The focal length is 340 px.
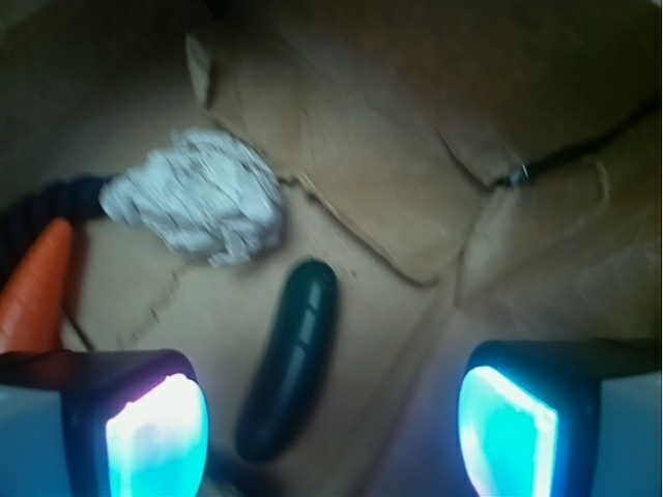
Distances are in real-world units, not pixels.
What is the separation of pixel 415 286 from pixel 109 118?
14.8 centimetres

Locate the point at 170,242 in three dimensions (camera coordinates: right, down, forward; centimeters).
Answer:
(-5.0, -0.4, 11.7)

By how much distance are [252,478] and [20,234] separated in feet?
0.404

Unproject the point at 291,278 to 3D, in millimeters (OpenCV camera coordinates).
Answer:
(-9, 9, 129)

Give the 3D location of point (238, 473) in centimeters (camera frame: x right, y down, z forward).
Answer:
(-2.9, 8.3, 12.5)

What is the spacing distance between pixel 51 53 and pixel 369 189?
135 mm

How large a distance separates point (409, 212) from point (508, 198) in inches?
1.50

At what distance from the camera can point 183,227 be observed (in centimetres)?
11.2

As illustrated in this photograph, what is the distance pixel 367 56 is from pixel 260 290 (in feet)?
0.360

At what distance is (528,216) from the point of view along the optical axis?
121mm

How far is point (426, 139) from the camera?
0.149m

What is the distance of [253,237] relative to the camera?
0.116m

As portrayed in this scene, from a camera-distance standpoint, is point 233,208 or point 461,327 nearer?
point 233,208

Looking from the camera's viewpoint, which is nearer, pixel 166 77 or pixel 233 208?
pixel 233 208

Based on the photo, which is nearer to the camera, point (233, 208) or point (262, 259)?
point (233, 208)

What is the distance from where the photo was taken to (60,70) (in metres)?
0.123

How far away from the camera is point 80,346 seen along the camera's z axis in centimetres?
12.5

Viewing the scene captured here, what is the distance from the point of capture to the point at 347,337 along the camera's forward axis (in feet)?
0.449

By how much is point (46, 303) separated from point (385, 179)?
0.457 ft

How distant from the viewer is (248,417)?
4.62 inches

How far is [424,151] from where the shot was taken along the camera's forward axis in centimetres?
14.9
